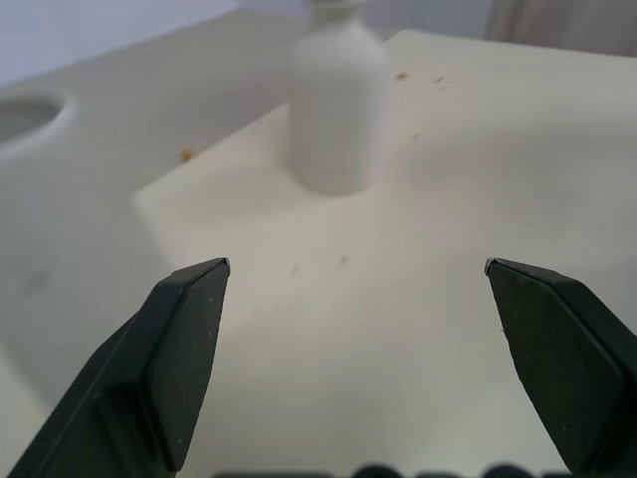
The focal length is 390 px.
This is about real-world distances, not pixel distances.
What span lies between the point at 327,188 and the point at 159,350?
10.59 inches

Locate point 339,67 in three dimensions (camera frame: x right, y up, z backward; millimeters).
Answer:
(15, 119, -267)

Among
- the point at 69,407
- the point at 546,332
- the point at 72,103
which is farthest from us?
the point at 72,103

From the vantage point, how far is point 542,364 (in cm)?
7.8

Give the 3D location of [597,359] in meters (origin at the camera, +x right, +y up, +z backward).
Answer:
(0.046, -0.020, -0.063)

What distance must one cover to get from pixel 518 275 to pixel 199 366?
7.3 cm

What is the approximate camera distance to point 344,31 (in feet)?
0.86

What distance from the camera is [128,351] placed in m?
0.06

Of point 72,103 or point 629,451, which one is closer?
point 629,451

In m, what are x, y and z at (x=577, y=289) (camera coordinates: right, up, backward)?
(0.051, -0.010, -0.076)

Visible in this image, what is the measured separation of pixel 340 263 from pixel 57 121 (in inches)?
16.49

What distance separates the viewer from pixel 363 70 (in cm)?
27.4

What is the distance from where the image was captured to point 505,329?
3.78 inches

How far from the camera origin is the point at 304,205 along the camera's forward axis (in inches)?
12.87

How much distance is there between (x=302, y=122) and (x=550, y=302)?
0.25 metres

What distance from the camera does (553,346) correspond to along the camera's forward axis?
0.244 ft

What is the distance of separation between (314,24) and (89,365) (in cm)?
26.2

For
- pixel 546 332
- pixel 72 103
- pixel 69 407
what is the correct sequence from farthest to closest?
pixel 72 103, pixel 546 332, pixel 69 407

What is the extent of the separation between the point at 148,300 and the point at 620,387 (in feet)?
0.26

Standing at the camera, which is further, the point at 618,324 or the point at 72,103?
the point at 72,103

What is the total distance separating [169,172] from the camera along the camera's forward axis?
372 mm

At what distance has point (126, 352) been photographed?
0.06 meters
